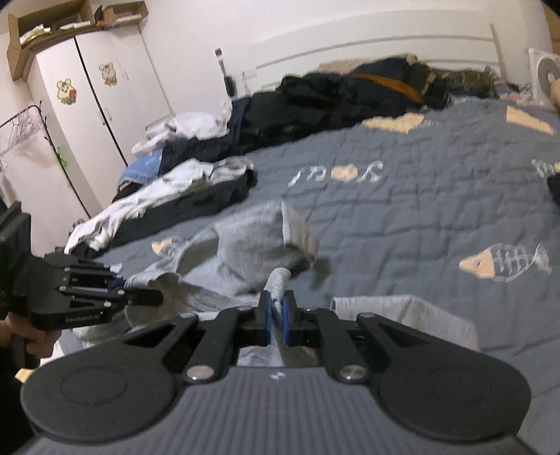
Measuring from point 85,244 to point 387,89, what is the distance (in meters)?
1.093

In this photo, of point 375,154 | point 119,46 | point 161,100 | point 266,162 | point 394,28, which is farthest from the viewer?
point 161,100

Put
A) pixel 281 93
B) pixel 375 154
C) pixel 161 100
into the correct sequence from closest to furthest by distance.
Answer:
pixel 375 154
pixel 281 93
pixel 161 100

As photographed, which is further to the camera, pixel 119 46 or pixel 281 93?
pixel 119 46

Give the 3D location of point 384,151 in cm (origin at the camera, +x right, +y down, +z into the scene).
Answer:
(25.7, -20.1, 56.5)

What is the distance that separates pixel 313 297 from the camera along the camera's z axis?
30.0cm

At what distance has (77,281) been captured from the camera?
8.56 inches

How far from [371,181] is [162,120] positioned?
2.498 m

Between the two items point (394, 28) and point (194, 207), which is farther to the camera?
point (394, 28)

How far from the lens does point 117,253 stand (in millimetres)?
559

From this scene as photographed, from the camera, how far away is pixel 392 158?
522mm

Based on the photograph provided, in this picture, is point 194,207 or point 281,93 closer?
point 194,207

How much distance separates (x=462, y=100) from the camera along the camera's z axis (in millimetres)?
751

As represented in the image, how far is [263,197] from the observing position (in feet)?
1.767

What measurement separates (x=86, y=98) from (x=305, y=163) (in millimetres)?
2121

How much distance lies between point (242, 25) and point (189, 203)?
5.892 feet

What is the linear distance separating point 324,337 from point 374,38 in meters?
1.804

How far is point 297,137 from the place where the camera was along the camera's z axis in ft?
2.600

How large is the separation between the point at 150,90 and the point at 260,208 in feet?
8.443

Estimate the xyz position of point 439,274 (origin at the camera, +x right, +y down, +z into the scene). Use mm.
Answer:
(193, 47, 262)

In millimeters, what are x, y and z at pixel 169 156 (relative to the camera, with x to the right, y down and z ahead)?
(-408, -298, 900)

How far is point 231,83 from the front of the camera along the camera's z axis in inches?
75.74

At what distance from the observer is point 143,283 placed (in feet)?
0.755
